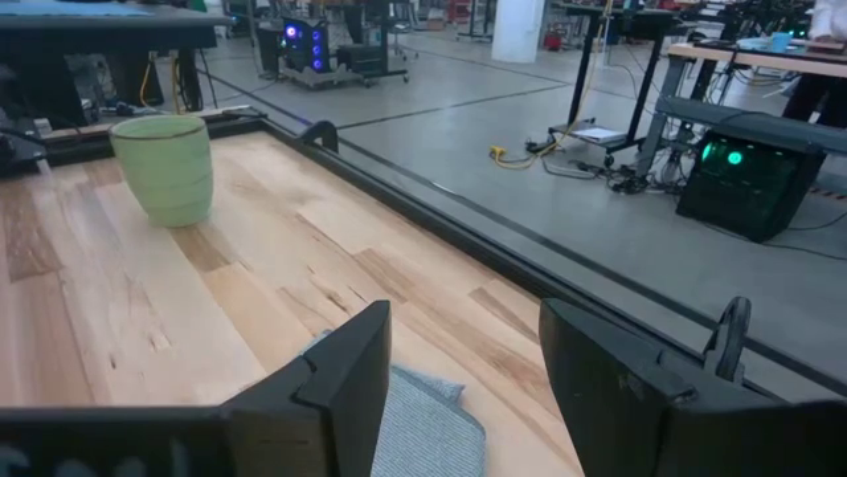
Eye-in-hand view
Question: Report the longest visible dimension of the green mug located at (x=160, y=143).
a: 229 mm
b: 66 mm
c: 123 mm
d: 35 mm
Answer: c: 123 mm

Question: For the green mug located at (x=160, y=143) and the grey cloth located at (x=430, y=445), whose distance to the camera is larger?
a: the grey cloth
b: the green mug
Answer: b: the green mug

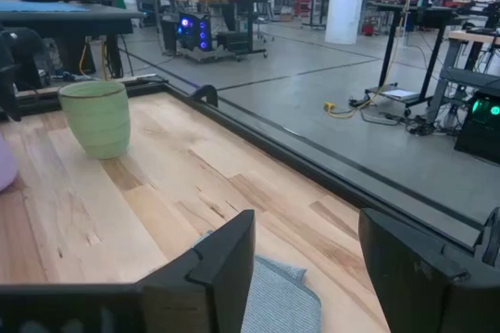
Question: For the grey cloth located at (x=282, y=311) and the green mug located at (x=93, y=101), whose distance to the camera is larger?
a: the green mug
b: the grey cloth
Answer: a: the green mug

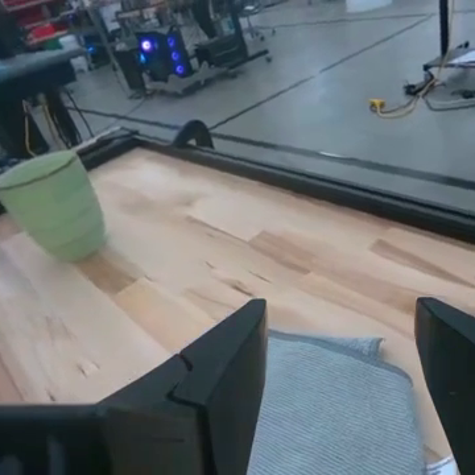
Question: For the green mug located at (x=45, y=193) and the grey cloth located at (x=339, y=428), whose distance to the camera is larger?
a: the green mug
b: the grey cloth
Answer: a: the green mug

